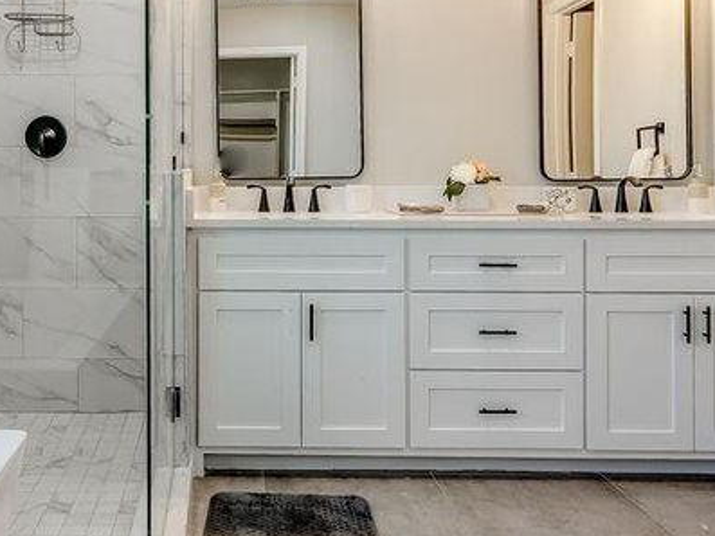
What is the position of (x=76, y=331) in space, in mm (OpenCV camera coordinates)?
(-891, 205, 2502)

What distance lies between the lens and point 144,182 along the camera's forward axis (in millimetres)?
2013

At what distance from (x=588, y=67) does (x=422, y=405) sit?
153cm

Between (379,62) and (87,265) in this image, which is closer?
(87,265)

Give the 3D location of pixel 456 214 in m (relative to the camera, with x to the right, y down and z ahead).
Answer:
(0.35, -0.20, 3.10)

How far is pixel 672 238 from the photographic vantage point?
9.84 feet

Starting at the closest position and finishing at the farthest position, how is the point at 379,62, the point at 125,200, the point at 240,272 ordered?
the point at 125,200, the point at 240,272, the point at 379,62

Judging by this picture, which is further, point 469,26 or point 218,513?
point 469,26

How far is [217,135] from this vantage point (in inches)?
127

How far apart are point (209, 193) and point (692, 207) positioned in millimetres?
1904

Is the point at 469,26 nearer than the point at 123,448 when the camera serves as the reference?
No

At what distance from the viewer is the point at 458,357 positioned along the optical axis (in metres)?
2.94

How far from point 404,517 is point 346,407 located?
41 centimetres

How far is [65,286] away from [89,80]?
0.66m

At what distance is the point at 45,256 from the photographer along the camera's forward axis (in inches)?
96.9

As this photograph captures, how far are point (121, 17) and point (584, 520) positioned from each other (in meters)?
2.05

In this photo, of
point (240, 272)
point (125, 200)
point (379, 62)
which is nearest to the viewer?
point (125, 200)

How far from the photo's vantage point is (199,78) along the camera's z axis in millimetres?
3206

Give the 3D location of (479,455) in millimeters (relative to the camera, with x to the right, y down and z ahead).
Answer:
(393, 630, 3006)

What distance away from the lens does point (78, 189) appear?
2366 mm

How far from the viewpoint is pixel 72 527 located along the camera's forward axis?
2096 mm

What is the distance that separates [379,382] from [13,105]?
1539 mm

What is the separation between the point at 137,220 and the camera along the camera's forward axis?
2115 mm
